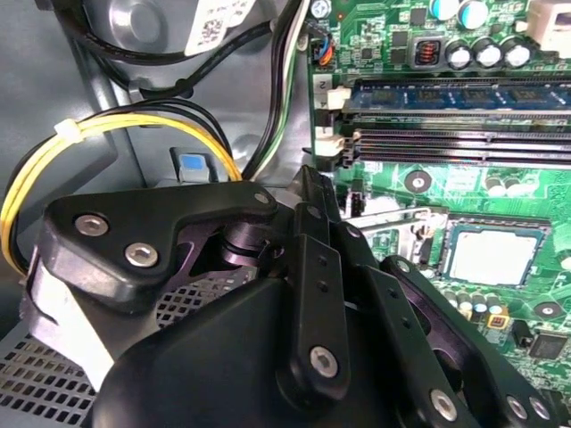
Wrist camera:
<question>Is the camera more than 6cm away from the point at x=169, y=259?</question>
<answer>yes</answer>
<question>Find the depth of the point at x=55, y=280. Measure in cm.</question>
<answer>6.7</answer>
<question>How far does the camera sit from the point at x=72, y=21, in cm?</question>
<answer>9.8</answer>
